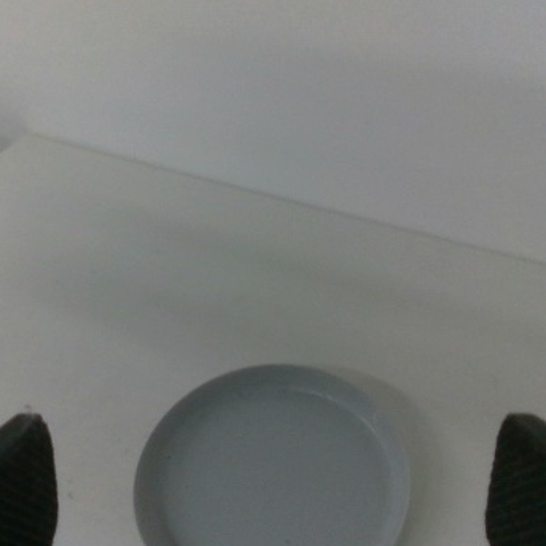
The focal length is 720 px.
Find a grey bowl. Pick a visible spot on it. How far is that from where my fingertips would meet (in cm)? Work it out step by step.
Where the fingertips would meet: pixel (274, 469), depth ≈ 11.9 cm
Grey bowl: pixel (274, 476), depth ≈ 51.0 cm
Ahead = object depth - fingertip depth = 51.0 - 11.9 = 39.1 cm
Right of the fingertips ≈ 2.2 cm
Down from the fingertips ≈ 11.0 cm
Total distance = sqrt(ahead^2 + right^2 + down^2) = sqrt(39.1^2 + 2.2^2 + 11.0^2) = 40.7 cm
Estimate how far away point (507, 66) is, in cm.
52.4
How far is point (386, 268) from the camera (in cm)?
64.3
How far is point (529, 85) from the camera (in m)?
0.52
